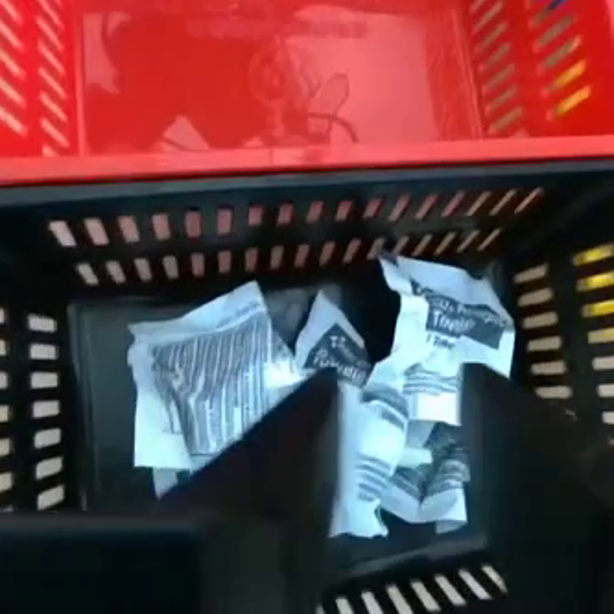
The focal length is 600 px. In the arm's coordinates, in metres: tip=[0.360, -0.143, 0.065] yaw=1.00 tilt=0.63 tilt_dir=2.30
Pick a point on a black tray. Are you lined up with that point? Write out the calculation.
Black tray: pixel (301, 211)
Spot straight below the gripper: (349, 401)
Gap right in the image ≈ -0.016 m
Gap up in the image ≈ 0.040 m
Image right, in the arm's axes = (cos(yaw), sin(yaw)) = (cos(1.00), sin(1.00)) = (0.540, 0.841)
Image up, in the arm's axes = (-sin(yaw), cos(yaw)) = (-0.841, 0.540)
Move = gap right × image right + gap up × image up = -0.016 × (0.540, 0.841) + 0.040 × (-0.841, 0.540) = (-0.042, 0.008) m
New position = tip + move = (0.360, -0.143) + (-0.042, 0.008) = (0.318, -0.135) m
Distance to move = √((-0.042)² + 0.008²) = 0.043 m
Lined up (within 0.02 m)? 0.043 ≥ 0.02, so no
